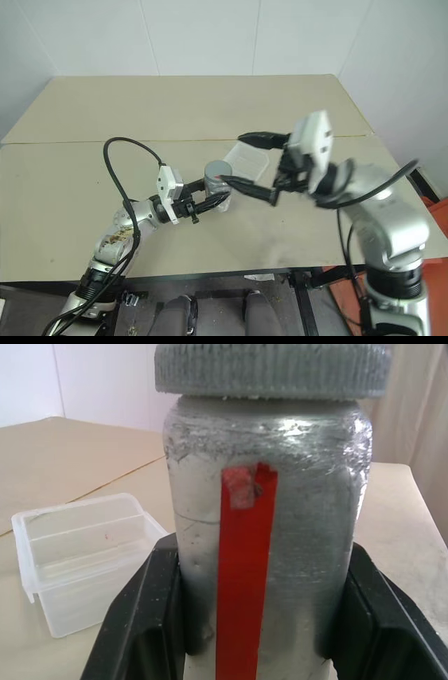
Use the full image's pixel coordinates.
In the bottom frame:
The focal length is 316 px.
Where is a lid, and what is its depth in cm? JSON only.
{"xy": [273, 365], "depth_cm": 5.4}
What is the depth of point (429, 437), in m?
0.965
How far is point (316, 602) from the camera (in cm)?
6.6
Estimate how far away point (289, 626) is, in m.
0.067
